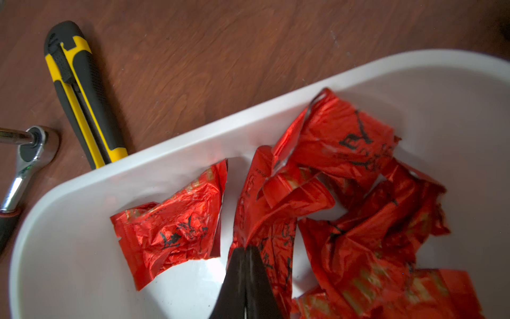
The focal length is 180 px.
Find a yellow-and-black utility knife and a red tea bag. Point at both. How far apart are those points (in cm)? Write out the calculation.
Yellow-and-black utility knife: at (68, 54), depth ≈ 15.2 cm
Red tea bag: at (169, 233), depth ≈ 12.0 cm
Gap in the image plane ≈ 16.3 cm
Depth gap = 15.2 − 12.0 = 3.2 cm
Distance = √(gap in the image plane² + depth gap²) = √(16.3² + 3.2²) = 16.6 cm
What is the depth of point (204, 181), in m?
0.116
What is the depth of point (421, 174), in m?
0.098
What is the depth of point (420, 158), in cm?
11.4
